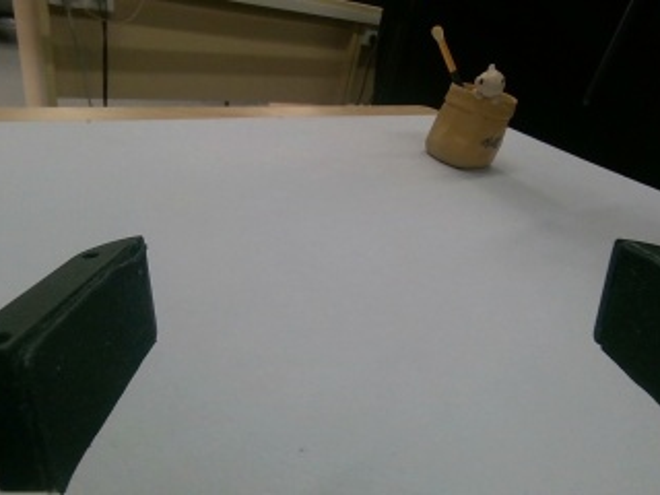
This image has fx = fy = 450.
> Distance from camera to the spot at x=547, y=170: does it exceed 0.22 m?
yep
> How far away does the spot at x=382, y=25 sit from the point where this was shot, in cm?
160.6 cm
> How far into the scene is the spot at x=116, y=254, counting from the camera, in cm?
8.0 cm
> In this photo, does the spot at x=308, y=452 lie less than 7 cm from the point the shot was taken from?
nope
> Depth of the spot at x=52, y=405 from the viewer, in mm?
60 mm
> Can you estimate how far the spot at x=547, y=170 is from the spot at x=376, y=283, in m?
0.382 m
